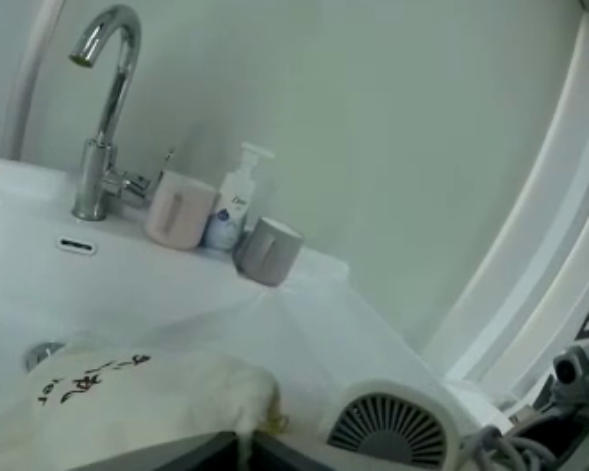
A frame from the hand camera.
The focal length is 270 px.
Looking at this photo, what's the depth of the pump bottle at [232, 195] (inches)?
Answer:
approx. 15.7 inches
Does the camera see the grey cup at [268, 252] from a shorter distance than the chrome tap at [95, 179]? Write 1 for yes and 0 for no.
Answer:
0
Has the pink cup at [181, 209] got more than 30 inches of space between it and the camera? Write 1 for yes and 0 for no.
Answer:
0
depth from camera for the spot at pixel [384, 154]
I need it in inches.
Answer:
approx. 28.4 inches
